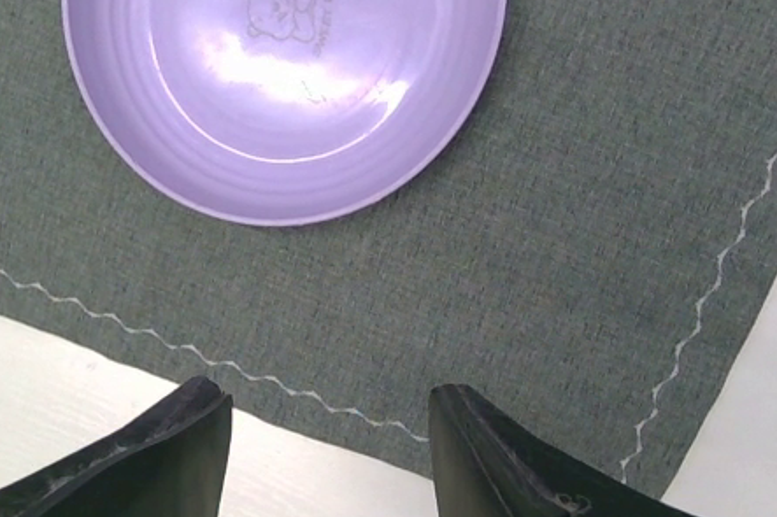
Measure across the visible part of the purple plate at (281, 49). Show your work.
Real size: about 19.1 cm
Opposite edges: (71, 58), (493, 58)
Apparent size = 493 - 71 = 422 px
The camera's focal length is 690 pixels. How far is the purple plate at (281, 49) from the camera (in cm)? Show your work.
Depth = focal length * real size / apparent size = 690 * 19.1 / 422 = 31.2 cm
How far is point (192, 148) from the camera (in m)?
0.331
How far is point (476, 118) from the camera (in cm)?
31.6
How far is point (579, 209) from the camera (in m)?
0.314
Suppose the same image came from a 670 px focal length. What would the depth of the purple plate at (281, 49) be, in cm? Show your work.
Depth = focal length * real size / apparent size = 670 * 19.1 / 422 = 30.3 cm
